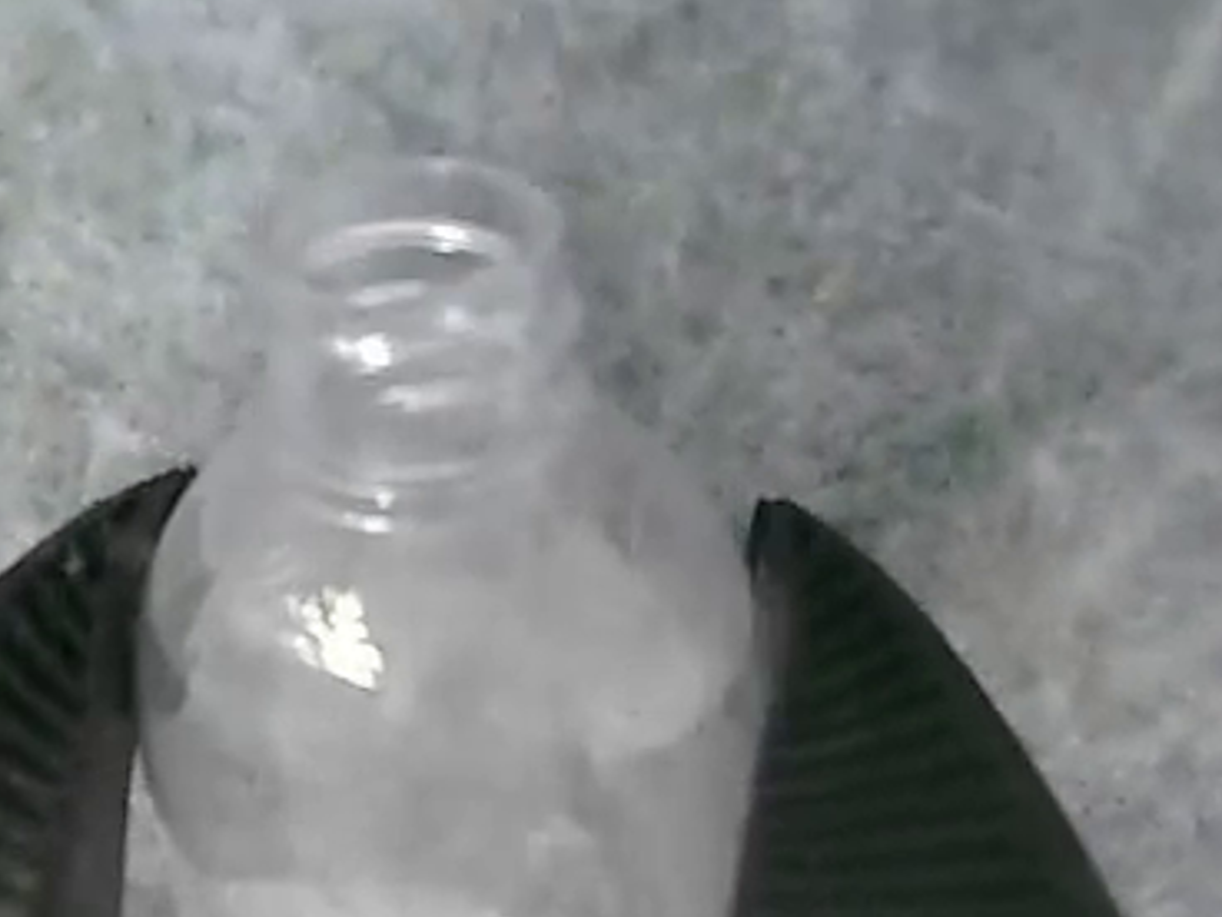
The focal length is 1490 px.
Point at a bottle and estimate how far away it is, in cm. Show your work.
Position in the image: (347, 549)
Edges: (144, 624), (748, 624)
Span in pixels = 748 - 144 = 604 px
True span ~ 4.8 cm
Depth = focal length * true span / span in pixels = 1490 * 4.8 / 604 = 11.8 cm
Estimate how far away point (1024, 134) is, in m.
0.120
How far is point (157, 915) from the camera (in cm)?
13.9
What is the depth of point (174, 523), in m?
0.122
